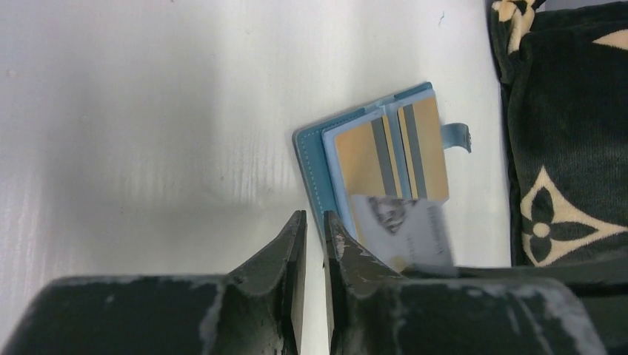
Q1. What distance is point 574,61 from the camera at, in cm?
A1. 36 cm

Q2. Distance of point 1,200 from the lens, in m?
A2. 0.09 m

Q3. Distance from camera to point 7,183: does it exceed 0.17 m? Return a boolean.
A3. false

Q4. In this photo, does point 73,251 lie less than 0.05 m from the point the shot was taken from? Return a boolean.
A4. false

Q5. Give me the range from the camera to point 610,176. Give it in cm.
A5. 34 cm

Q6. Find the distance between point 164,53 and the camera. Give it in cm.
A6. 12 cm

